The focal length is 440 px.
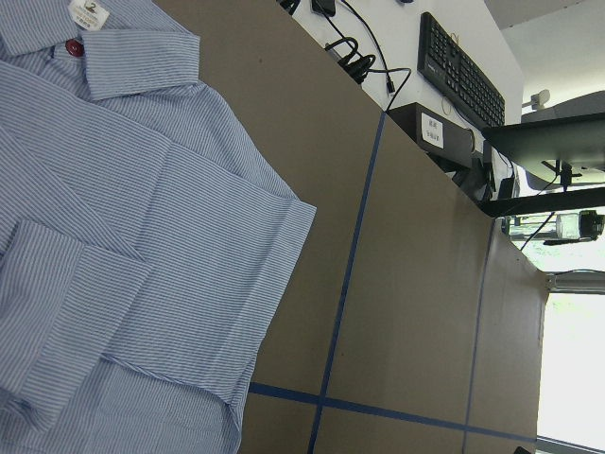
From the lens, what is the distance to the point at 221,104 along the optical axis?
419mm

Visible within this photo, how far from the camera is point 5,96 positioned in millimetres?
295

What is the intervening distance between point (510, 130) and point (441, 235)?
0.759 feet

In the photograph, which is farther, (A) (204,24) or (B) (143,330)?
(A) (204,24)

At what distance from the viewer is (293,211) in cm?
47.2

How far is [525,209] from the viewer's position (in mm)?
983

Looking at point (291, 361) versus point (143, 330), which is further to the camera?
point (291, 361)

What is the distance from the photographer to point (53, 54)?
1.051ft

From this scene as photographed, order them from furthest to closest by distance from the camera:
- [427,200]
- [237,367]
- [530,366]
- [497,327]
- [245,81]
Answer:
1. [530,366]
2. [497,327]
3. [427,200]
4. [245,81]
5. [237,367]

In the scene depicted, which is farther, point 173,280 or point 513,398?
point 513,398

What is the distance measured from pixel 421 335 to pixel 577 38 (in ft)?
6.222

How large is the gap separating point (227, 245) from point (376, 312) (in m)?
0.261

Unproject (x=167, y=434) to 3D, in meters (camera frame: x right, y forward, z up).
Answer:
(-0.112, 0.365, -0.170)

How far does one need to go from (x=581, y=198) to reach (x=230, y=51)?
0.813m

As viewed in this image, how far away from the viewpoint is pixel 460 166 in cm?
90.9

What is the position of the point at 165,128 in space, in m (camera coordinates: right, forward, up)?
(-0.119, 0.383, 0.088)

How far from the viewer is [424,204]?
0.703m

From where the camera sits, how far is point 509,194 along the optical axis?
1.136 m

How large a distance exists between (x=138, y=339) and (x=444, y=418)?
21.82 inches

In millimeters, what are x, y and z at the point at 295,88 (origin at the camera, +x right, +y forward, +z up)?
(-9, 502, 161)

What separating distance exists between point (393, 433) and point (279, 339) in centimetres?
26.3

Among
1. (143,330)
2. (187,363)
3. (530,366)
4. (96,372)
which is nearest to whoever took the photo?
(96,372)

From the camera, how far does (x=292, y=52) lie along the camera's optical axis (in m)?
0.503
